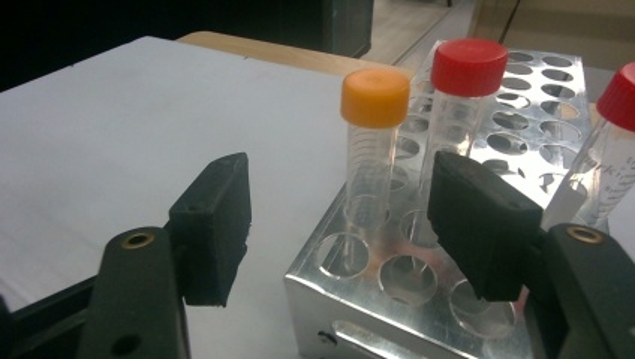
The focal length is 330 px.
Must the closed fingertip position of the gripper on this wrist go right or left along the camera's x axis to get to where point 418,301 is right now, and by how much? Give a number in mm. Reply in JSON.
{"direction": "right", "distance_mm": 24}

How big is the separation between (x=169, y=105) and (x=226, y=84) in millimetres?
69

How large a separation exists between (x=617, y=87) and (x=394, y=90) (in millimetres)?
57

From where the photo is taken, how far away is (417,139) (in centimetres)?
16.7

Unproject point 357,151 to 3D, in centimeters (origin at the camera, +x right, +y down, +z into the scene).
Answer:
(1.3, -0.9, 11.0)

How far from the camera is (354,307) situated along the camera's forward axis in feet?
0.344

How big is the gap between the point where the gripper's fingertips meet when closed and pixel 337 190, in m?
0.134

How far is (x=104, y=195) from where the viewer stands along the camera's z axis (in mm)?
250

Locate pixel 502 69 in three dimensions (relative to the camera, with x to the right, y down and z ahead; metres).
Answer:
(0.054, -0.032, 0.095)

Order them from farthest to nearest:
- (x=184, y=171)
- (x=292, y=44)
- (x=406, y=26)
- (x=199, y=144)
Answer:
(x=406, y=26) > (x=292, y=44) > (x=199, y=144) > (x=184, y=171)

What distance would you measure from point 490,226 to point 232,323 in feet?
0.485

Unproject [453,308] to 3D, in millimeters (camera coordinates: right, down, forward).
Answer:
(43, 41, 102)

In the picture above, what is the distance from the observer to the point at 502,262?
0.072 metres

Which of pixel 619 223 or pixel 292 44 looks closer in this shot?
pixel 619 223

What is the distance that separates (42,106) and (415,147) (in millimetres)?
403

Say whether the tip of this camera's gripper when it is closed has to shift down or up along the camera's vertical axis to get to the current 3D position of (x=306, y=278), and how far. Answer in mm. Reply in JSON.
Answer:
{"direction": "down", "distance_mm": 28}

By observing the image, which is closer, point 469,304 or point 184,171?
point 469,304

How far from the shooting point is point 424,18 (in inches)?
109.63

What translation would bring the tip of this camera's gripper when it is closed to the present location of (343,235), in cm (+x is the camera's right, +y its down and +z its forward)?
(0.1, 1.5, 1.2)

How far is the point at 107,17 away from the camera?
33.20 inches

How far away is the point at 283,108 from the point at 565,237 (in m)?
0.299

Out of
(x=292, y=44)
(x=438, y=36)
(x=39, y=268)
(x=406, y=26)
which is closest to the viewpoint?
(x=39, y=268)

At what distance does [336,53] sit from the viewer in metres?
1.662

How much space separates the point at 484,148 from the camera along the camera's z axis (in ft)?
0.523

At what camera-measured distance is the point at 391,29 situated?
101.76 inches

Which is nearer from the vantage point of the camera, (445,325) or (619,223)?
(445,325)

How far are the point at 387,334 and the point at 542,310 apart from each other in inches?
2.08
